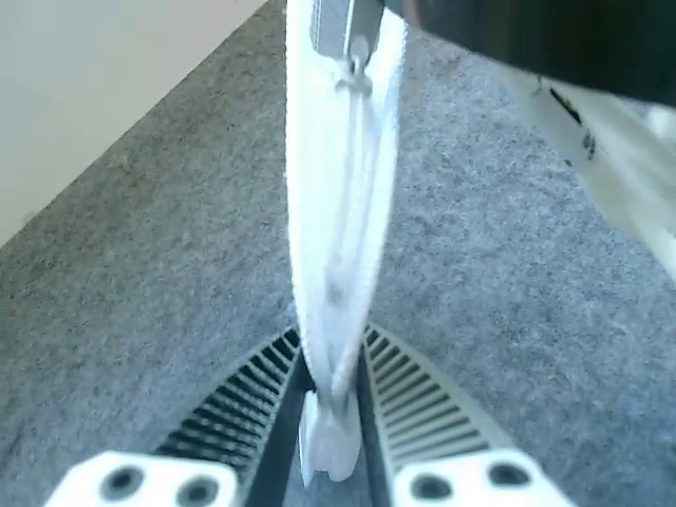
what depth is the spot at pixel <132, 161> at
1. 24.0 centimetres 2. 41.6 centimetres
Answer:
2
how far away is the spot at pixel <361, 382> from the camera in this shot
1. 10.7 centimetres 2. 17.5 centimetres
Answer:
1
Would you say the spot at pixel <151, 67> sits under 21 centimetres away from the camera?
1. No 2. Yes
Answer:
1
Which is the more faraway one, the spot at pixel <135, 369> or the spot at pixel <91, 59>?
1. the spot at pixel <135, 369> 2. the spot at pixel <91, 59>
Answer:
2
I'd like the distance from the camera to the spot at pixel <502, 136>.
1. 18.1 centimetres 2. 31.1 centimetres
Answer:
2
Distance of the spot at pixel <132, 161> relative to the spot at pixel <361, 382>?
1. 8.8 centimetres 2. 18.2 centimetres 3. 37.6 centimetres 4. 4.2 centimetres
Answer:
3
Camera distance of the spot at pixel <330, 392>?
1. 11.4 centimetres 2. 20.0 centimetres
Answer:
1
